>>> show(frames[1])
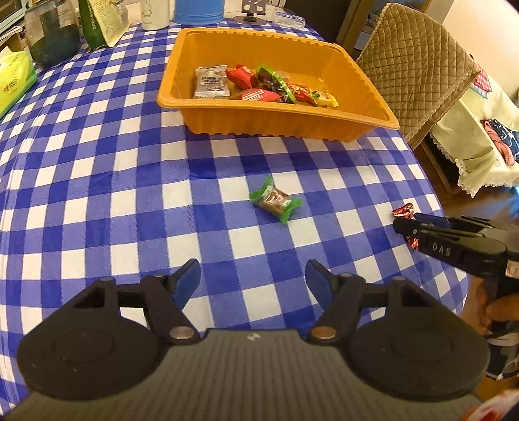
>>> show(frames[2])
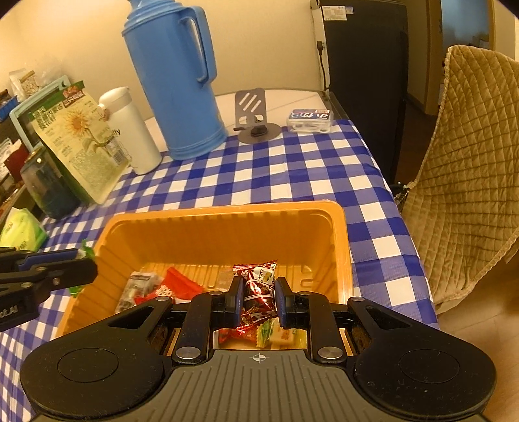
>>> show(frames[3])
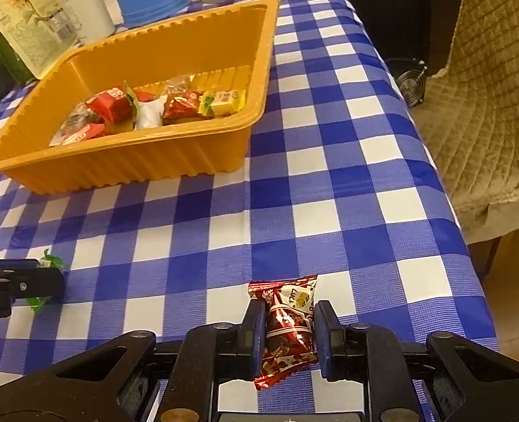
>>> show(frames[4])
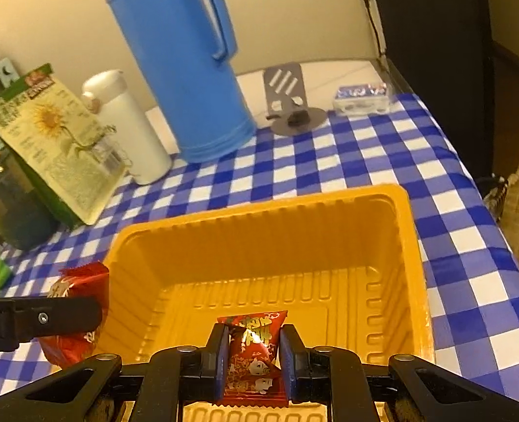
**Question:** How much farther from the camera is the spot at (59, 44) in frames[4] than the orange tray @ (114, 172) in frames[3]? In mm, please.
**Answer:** 840 millimeters

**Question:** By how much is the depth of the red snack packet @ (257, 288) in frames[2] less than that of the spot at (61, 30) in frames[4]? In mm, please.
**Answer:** 953 millimeters

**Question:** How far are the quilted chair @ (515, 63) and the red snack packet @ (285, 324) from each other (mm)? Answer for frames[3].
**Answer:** 728 millimeters

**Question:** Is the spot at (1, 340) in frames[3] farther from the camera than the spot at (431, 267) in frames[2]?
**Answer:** No

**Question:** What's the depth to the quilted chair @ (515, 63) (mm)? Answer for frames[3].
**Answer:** 565 millimeters

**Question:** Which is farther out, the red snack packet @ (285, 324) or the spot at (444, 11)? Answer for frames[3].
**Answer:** The spot at (444, 11)

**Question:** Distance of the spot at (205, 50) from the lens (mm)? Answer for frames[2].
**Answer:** 310 millimeters

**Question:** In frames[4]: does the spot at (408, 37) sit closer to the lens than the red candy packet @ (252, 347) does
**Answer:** No

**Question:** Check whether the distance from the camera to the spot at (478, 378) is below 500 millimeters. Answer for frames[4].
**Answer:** Yes

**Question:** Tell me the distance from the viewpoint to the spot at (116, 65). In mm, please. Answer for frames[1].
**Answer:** 322 millimeters

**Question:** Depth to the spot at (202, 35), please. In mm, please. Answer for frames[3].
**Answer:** 364 millimeters

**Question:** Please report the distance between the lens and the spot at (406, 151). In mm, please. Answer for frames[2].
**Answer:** 1545 millimeters

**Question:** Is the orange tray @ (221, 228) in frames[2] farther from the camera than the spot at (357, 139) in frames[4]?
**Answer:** No

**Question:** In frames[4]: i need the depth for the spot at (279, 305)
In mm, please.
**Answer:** 303 millimeters

